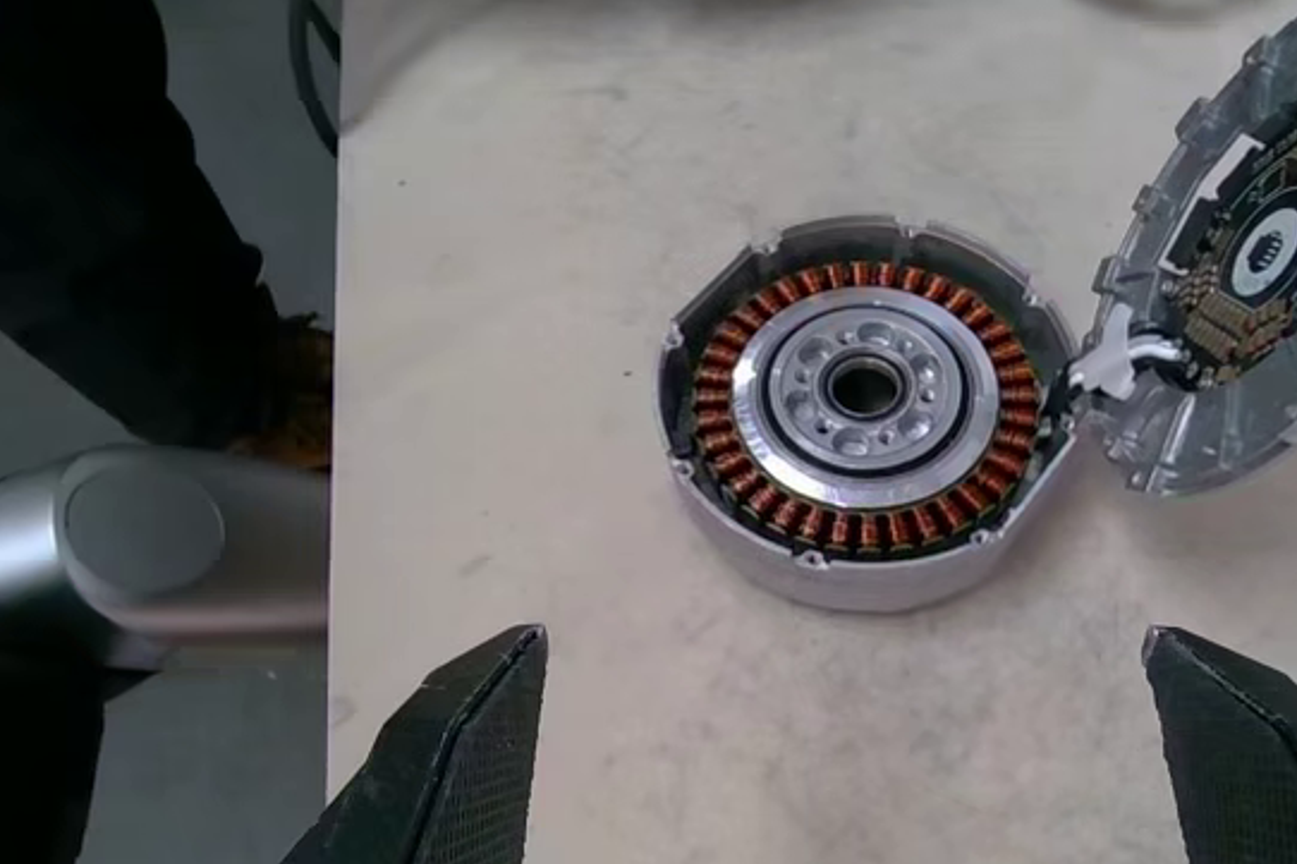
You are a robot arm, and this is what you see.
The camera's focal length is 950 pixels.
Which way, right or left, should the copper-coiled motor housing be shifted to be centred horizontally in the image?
left

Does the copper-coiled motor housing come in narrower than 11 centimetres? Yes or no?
yes

